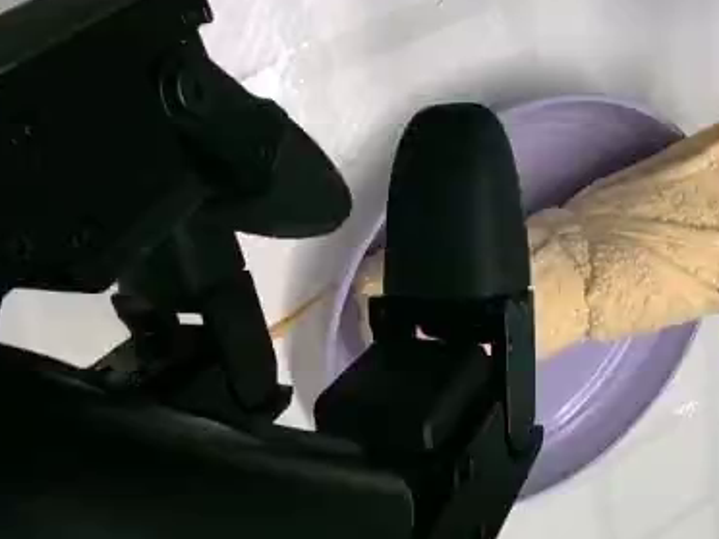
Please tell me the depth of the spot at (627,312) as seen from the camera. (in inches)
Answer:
12.5in, roughly.
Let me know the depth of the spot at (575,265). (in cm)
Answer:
I'd estimate 31.0cm.
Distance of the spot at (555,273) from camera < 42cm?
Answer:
Yes.
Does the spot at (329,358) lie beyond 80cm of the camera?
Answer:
No.
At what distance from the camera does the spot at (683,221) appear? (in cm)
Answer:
That's 31.4cm.
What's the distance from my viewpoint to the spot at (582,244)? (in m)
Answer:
Close to 0.312m.
